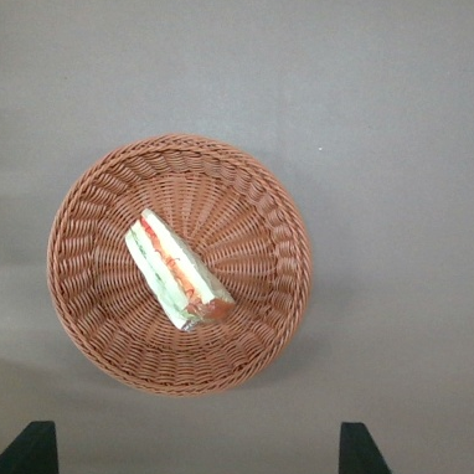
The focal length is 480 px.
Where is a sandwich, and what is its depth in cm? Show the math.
Pixel: (191, 297)
Opposite edges: (153, 290), (195, 254)
Size in the image = sqrt((195 - 153)^2 + (290 - 254)^2) = 55 px
True size: about 5.7 cm
Depth = focal length * true size / size in the image = 480 * 5.7 / 55 = 49.7 cm
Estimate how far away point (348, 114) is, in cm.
55.2
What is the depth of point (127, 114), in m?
0.551
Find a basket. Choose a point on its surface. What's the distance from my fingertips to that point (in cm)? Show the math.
Where the fingertips would meet: pixel (202, 429), depth: about 16.3 cm
Basket: pixel (211, 191), depth: about 55.4 cm
Ahead = object depth - fingertip depth = 55.4 - 16.3 = 39.1 cm
Right of the fingertips: about -1.8 cm
Down from the fingertips: about -14.9 cm
Straight-line distance = sqrt(ahead^2 + right^2 + down^2) = sqrt(39.1^2 + (-1.8)^2 + (-14.9)^2) = 41.9 cm
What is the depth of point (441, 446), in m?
0.625
